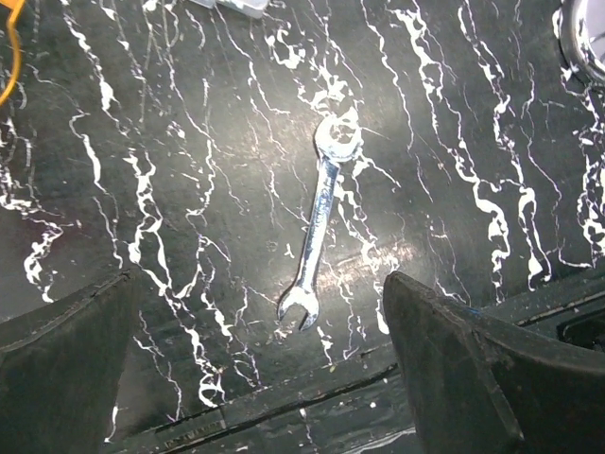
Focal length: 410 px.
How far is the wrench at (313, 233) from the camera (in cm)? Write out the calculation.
Actual size ≈ 19.9 cm
Edge pixels: (295, 304), (344, 118)
Size in pixels = √((344 - 295)² + (304 - 118)²) = 192 px
Depth = focal length × actual size / size in pixels = 410 × 19.9 / 192 = 42.5 cm
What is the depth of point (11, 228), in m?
0.415
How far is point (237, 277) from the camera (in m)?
0.429
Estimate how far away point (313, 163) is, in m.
0.424
